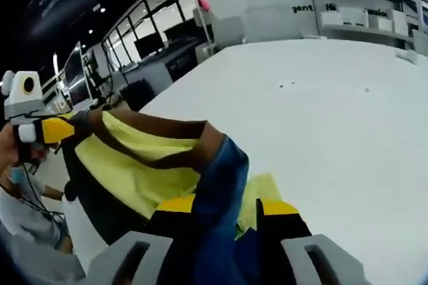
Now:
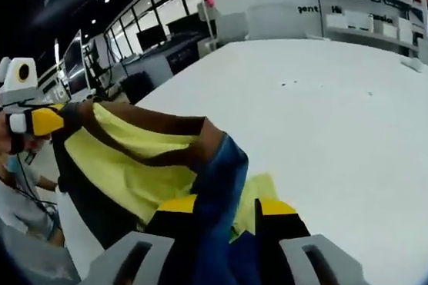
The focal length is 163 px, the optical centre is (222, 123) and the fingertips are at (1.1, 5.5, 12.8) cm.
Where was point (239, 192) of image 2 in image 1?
[241, 192]
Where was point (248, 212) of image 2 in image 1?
[251, 211]
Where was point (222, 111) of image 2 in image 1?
[221, 114]
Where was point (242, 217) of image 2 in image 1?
[245, 215]
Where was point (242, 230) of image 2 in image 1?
[246, 227]
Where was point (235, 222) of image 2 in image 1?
[239, 220]
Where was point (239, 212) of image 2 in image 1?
[242, 211]
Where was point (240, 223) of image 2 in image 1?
[244, 221]
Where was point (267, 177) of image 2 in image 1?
[269, 177]
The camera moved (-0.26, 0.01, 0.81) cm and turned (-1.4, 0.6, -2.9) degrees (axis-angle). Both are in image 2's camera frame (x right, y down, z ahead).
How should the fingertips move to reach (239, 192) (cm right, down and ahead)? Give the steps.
Same point in image 1: (241, 192)
Lens distortion: small
Without the rotation = (241, 192) rotated by (1.4, -0.6, 2.9) degrees = (236, 188)
Shift in y = 188 - 192 = -4 px, too small to triangulate
Estimated depth: about 12.7 cm
Right of the camera: about 1.4 cm
Down from the camera: about 5.8 cm
From the fingertips = (right, down, depth) - fingertips = (1.4, 5.8, 12.7) - (1.1, 5.5, 12.8) = (0.3, 0.3, -0.1) cm
Between the fingers? yes
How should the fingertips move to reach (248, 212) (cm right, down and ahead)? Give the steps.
Same point in image 1: (251, 211)
Lens distortion: too large to triangulate
Estimated depth: about 16.2 cm
Right of the camera: about 2.9 cm
Down from the camera: about 10.1 cm
From the fingertips = (right, down, depth) - fingertips = (2.9, 10.1, 16.2) - (1.1, 5.5, 12.8) = (1.8, 4.6, 3.4) cm
Between the fingers? no
